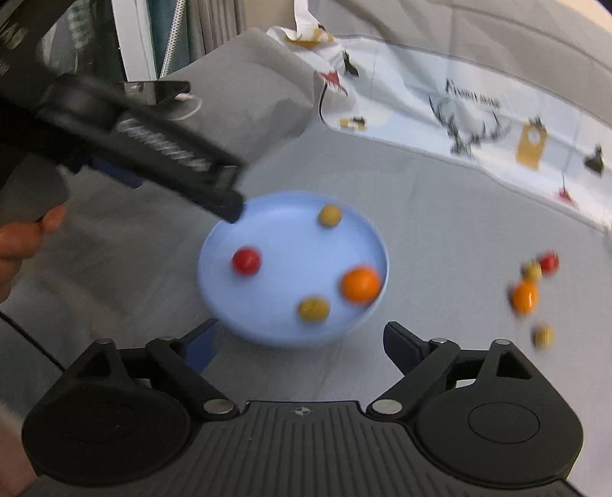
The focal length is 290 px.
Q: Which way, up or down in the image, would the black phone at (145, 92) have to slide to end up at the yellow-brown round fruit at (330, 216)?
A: down
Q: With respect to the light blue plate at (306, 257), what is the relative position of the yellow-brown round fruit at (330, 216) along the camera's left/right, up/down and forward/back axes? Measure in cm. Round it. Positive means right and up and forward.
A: +3, +5, +2
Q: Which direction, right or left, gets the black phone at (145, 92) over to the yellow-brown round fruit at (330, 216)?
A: right
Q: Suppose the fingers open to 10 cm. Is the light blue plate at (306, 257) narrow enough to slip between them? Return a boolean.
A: False
